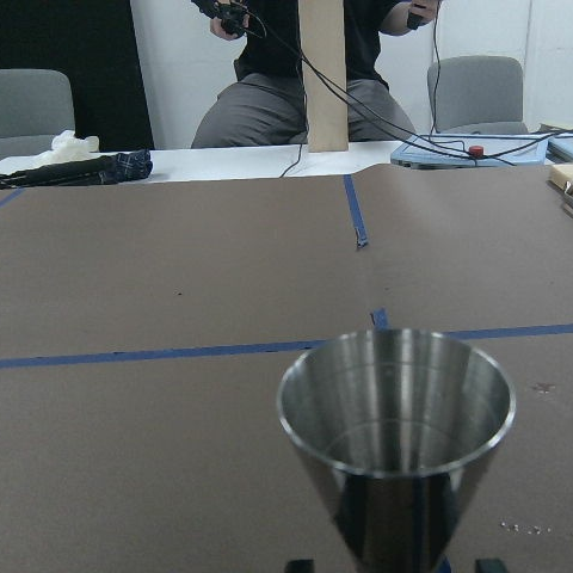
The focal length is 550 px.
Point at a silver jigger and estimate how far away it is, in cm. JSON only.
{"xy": [395, 417], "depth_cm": 14.3}
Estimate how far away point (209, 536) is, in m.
0.223
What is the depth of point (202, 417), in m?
0.289
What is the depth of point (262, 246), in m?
0.500
